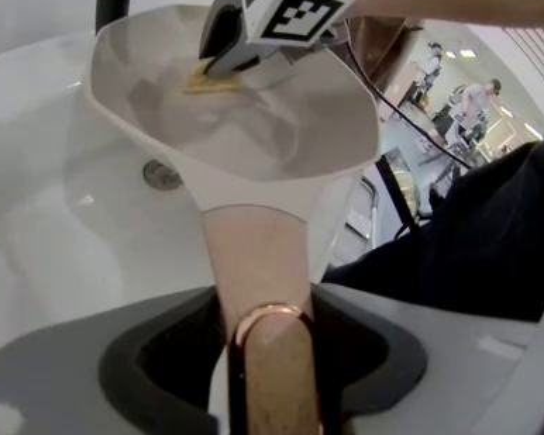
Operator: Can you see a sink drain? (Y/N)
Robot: Y
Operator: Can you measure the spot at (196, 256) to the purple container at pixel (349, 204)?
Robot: purple container not visible
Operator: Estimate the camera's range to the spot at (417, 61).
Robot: 2403mm
